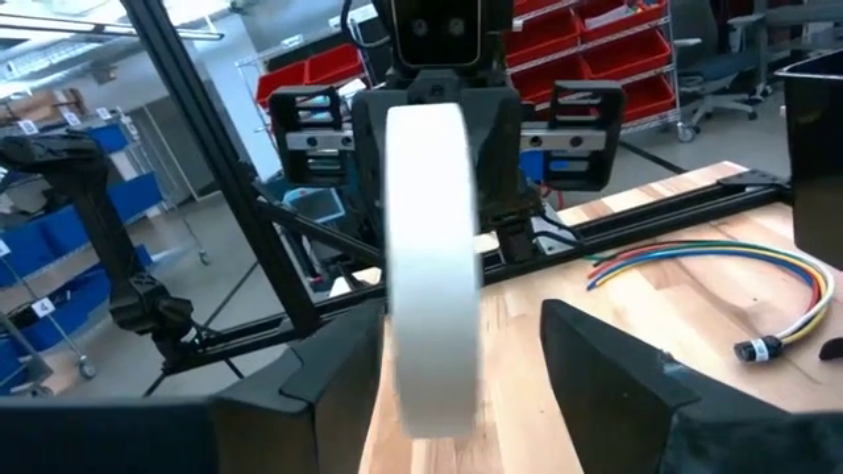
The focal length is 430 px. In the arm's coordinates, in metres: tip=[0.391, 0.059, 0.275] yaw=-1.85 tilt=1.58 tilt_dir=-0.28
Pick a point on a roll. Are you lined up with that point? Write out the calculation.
Roll: at (428, 328)
Where the gripper would land if lowered straight down: (463, 311)
Error right in the image ≈ -0.006 m
Error up in the image ≈ -0.017 m
Image right, in the arm's axes = (cos(yaw), sin(yaw)) = (cos(-1.85), sin(-1.85)) = (-0.276, -0.961)
Image up, in the arm's axes = (-sin(yaw), cos(yaw)) = (0.961, -0.276)
Move = error right × image right + error up × image up = -0.006 × (-0.276, -0.961) + (-0.017) × (0.961, -0.276) = (-0.015, 0.010) m
Target = tip + move = (0.391, 0.059) + (-0.015, 0.010) = (0.376, 0.069) m
Length of the move = √((-0.015)² + 0.010²) = 0.018 m
Lined up (within 0.02 m)? 0.018 < 0.02, so yes
